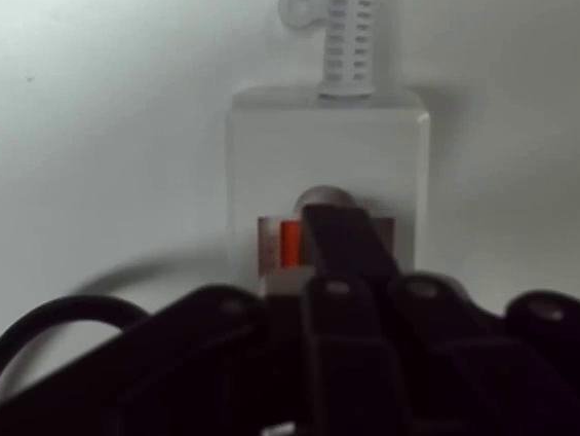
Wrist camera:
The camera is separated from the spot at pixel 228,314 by 4.6 inches.
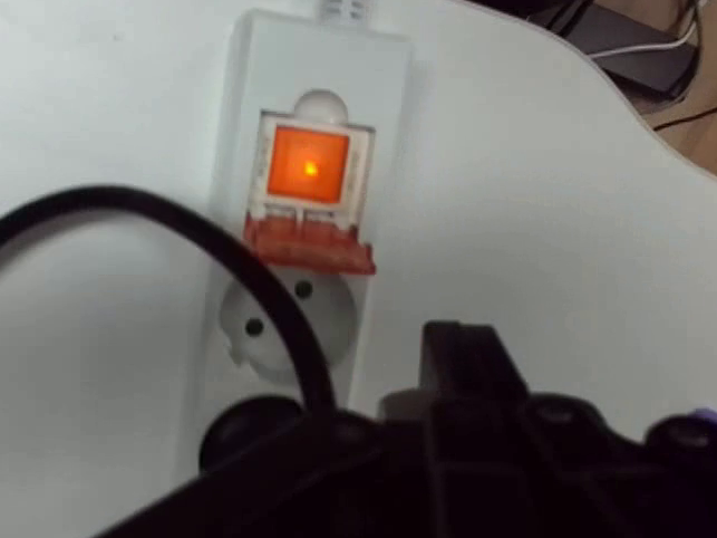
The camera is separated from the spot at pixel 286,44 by 9.8 inches.
